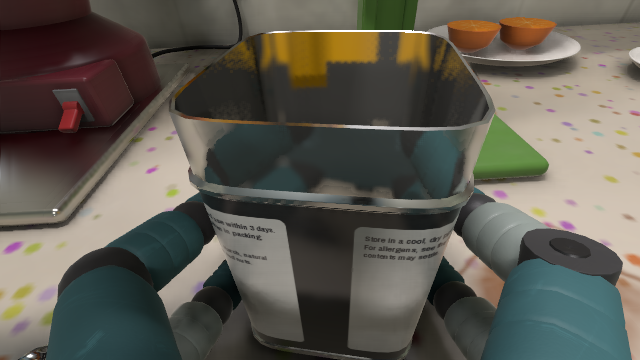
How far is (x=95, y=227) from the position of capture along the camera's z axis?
0.193 m

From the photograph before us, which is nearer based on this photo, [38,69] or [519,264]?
[519,264]

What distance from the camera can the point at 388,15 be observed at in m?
0.321

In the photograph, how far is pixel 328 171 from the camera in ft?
0.208

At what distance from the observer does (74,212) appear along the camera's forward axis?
20.5 cm

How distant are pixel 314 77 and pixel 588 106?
0.325m

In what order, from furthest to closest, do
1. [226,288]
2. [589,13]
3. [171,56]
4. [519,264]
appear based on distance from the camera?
[589,13] > [171,56] > [226,288] > [519,264]

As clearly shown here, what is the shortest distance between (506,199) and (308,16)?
1.498 feet

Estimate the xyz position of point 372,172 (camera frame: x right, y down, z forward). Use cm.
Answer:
(1.1, -0.2, 6.2)

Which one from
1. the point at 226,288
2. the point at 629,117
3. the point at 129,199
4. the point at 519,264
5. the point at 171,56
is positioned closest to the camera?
the point at 519,264

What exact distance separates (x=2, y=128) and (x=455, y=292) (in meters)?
0.379

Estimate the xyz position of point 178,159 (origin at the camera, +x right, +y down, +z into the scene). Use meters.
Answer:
(-0.120, -0.017, 0.251)

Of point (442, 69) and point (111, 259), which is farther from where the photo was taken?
point (442, 69)

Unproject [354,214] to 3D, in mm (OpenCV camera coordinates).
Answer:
(8, 8, 70)

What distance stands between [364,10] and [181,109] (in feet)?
1.000

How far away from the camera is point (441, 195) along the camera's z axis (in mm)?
65

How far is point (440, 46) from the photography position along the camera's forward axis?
0.103 metres

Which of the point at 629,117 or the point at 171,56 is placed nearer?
the point at 629,117

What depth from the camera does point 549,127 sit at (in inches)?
10.59

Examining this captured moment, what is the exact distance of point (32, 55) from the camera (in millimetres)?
252

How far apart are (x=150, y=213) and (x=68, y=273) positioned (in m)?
0.148

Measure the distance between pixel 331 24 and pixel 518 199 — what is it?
449 millimetres

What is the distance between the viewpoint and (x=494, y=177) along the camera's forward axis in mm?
211
